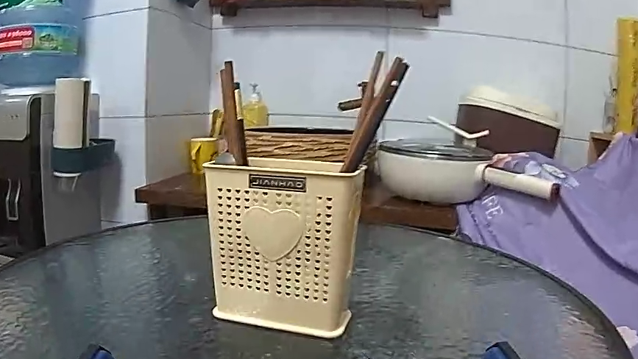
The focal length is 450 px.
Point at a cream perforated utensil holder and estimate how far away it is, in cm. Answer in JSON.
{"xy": [282, 220], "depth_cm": 39.7}
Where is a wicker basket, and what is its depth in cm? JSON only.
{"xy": [266, 143], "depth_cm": 104.6}
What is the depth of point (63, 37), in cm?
100.0
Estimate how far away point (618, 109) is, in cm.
105.8
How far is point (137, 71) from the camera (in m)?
1.11
